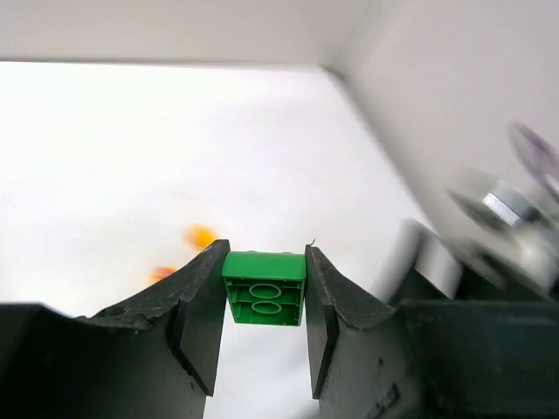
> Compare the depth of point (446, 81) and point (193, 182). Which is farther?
Point (446, 81).
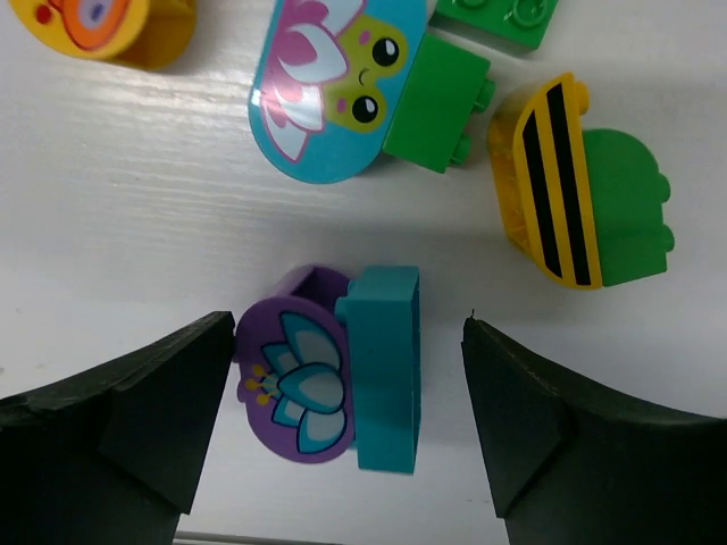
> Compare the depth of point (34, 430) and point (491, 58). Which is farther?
Point (491, 58).
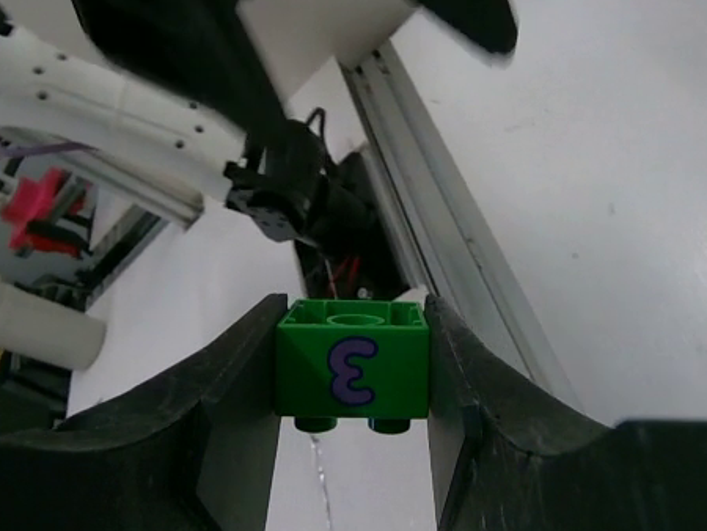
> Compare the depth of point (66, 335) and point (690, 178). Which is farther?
Point (66, 335).
